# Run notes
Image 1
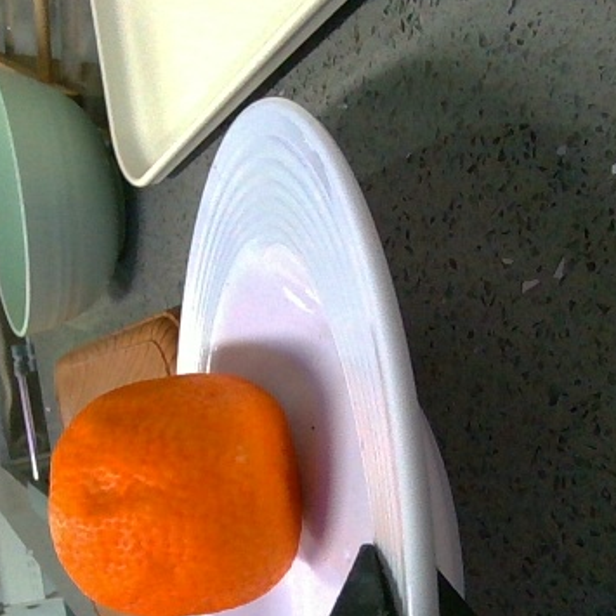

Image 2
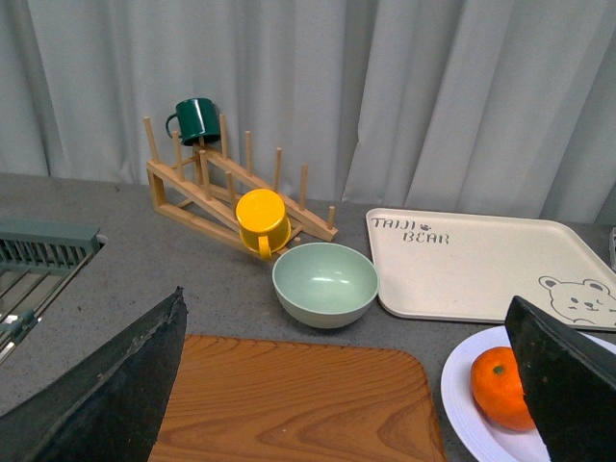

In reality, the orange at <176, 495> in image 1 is 2.4 inches wide.
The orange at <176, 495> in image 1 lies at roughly 6.2 inches from the camera.
